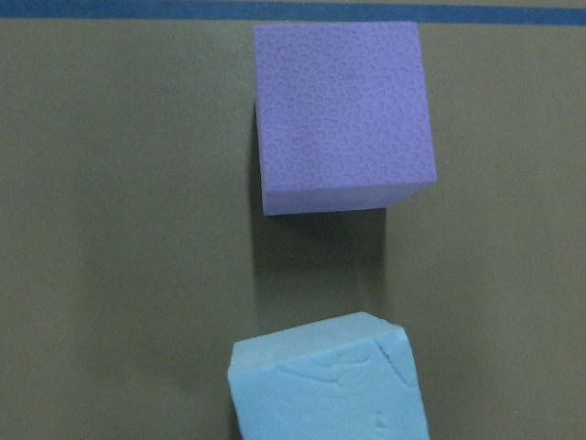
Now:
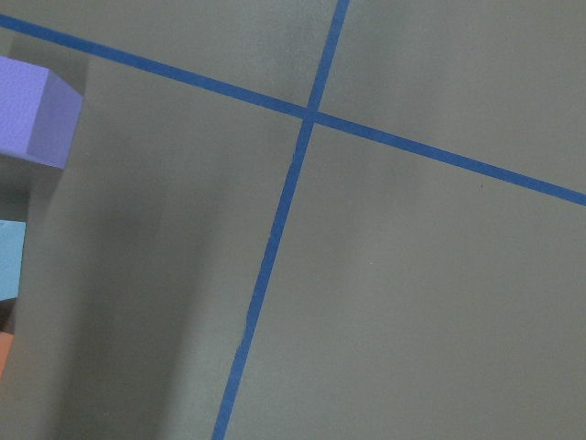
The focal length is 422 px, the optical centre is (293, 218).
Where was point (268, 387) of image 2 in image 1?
out of view
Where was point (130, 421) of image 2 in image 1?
out of view
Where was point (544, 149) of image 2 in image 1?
out of view
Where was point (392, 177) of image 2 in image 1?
out of view
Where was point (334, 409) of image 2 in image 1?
out of view
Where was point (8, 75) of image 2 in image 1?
[359, 52]
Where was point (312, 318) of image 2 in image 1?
out of view
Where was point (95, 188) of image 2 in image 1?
[442, 222]
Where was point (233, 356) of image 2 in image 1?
out of view
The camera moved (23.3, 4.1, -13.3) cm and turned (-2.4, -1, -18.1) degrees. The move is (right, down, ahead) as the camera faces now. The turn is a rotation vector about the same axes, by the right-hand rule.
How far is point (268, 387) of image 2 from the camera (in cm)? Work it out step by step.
Match in image 1: out of view, so can't triangulate
Estimated depth ≈ 34.8 cm
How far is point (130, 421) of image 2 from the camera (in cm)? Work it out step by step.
Match in image 1: out of view, so can't triangulate
Estimated depth ≈ 33.6 cm
